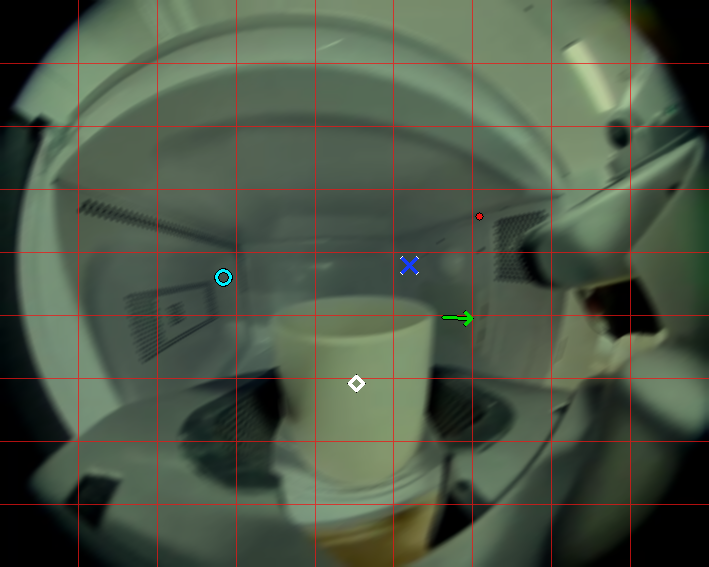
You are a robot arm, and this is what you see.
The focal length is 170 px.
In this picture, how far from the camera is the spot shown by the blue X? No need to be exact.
Roughly 0.28 m from the viewpoint.
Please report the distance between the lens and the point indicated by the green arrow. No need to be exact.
Somewhere near 0.16 m.
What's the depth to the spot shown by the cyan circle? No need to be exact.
The camera is 0.22 m from the spot shown by the cyan circle.
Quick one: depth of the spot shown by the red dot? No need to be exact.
Around 0.14 m.
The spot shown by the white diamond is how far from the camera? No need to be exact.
The spot shown by the white diamond sits about 0.05 m away.
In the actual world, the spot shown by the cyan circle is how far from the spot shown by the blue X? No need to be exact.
Around 0.31 m.
